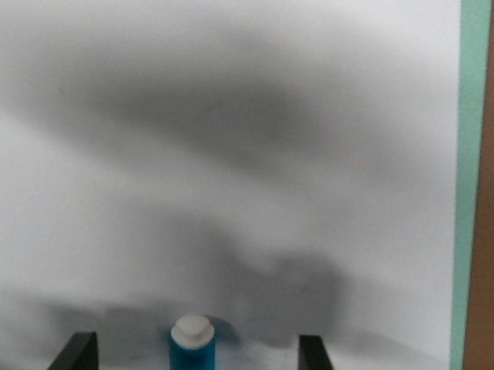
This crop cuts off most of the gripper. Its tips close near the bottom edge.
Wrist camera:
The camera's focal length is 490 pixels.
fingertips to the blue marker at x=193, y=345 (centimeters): 0.5
